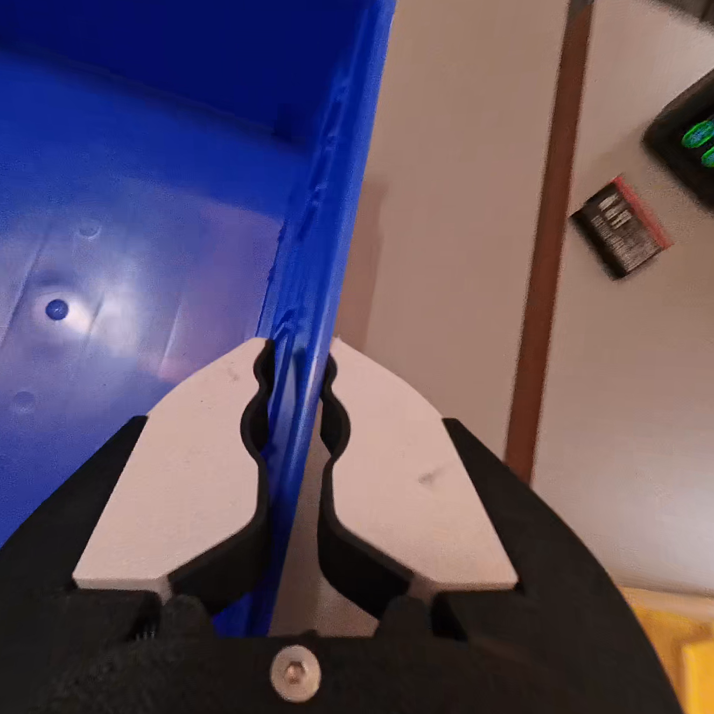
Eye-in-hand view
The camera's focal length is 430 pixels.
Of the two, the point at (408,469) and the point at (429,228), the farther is the point at (429,228).
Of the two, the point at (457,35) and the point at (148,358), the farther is the point at (457,35).
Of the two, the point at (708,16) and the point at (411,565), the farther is the point at (708,16).
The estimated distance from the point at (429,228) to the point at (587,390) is 133 mm.
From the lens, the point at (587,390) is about 278 mm away.
